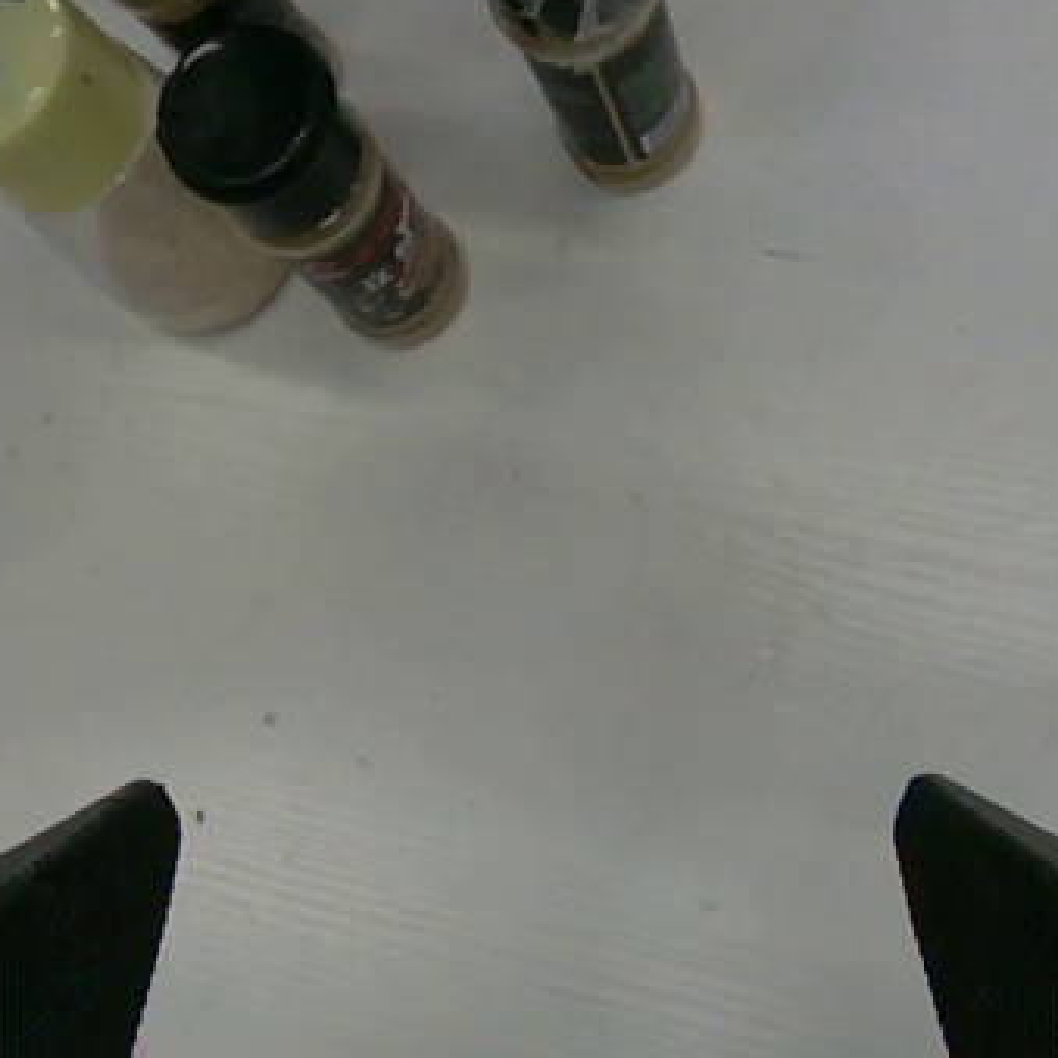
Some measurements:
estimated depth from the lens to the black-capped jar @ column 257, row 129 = 254 millimeters
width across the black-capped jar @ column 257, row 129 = 34 millimeters
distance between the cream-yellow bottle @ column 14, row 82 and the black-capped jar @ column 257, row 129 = 62 millimeters
